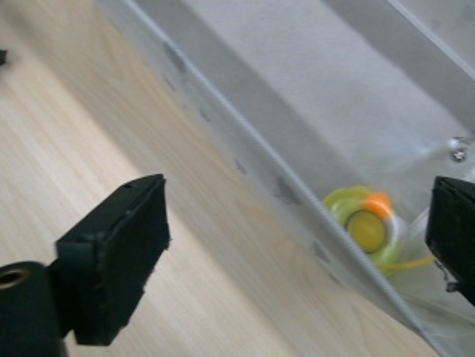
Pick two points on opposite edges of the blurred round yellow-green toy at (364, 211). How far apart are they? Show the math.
True size: about 7.9 cm
Opposite edges: (344, 187), (400, 252)
Size in the image = sqrt((400 - 344)^2 + (252 - 187)^2) = 86 px
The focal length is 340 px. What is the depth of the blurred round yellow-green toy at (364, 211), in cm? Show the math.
Distance from the camera = focal length * true size / size in the image = 340 * 7.9 / 86 = 31.2 cm
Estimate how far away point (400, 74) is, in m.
0.377
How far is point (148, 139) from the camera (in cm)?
37.3
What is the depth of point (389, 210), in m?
0.305
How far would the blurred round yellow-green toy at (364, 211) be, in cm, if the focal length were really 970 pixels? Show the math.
Distance from the camera = focal length * true size / size in the image = 970 * 7.9 / 86 = 89.1 cm
